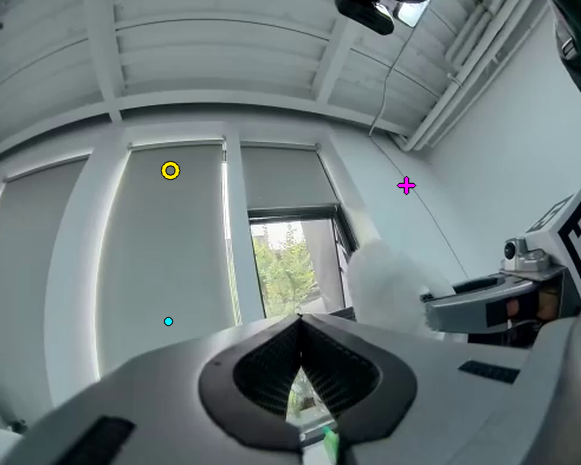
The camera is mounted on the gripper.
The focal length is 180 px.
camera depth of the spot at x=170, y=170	1.08 m
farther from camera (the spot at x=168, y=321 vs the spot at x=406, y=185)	The spot at x=406, y=185
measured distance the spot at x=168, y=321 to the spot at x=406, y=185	1.96 m
